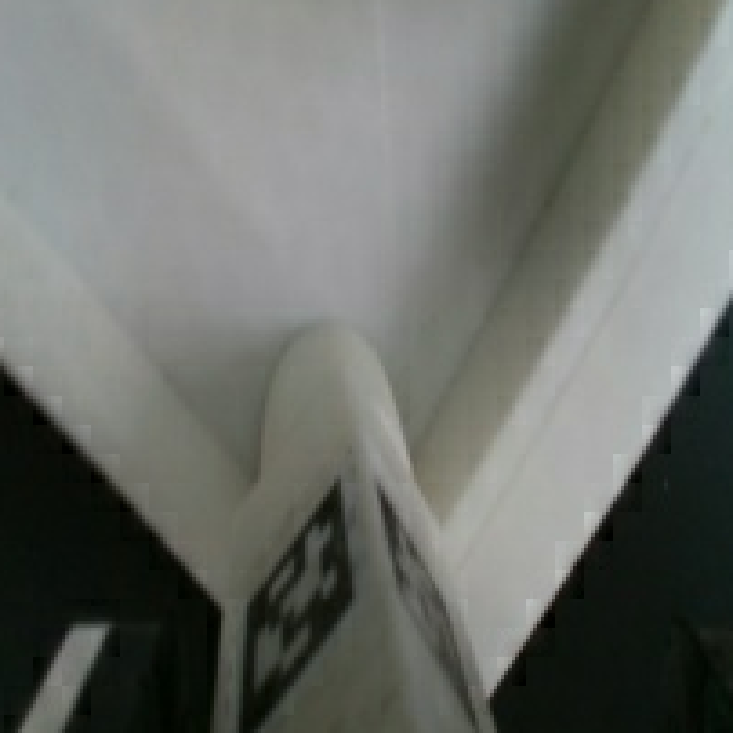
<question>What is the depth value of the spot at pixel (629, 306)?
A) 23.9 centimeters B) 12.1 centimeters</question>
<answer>B</answer>
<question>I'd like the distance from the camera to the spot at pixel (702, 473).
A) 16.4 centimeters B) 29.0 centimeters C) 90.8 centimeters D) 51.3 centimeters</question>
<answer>A</answer>
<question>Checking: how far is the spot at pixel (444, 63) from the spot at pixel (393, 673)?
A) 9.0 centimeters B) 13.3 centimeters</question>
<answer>A</answer>
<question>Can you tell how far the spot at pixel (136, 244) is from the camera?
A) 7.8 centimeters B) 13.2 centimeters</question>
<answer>B</answer>
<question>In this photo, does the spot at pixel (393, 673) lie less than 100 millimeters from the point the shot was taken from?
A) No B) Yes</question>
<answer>B</answer>
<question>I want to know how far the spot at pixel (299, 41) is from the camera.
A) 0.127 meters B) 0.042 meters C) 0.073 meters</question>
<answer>A</answer>
